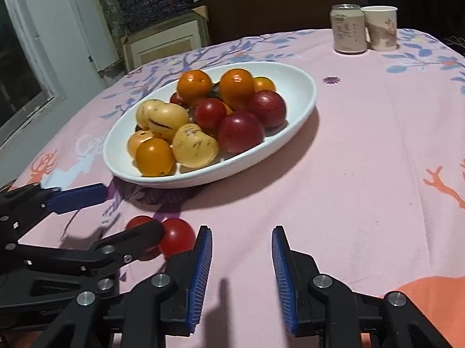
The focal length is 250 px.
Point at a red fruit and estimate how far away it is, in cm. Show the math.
Position in the image: (239, 130)
Opposite edges: (218, 142), (260, 121)
Size in the image = √((260 − 218)² + (142 − 121)²) = 47 px
Actual size ≈ 4.0 cm
Distance from the camera = focal length × actual size / size in the image = 250 × 4.0 / 47 = 21.3 cm
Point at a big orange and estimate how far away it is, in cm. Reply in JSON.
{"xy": [235, 88], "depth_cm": 24.1}
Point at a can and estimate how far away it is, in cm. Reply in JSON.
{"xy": [348, 21], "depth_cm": 35.7}
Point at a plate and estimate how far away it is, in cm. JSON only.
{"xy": [294, 84], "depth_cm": 29.2}
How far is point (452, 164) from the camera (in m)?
0.160
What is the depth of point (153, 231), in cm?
15.2
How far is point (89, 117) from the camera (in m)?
0.470
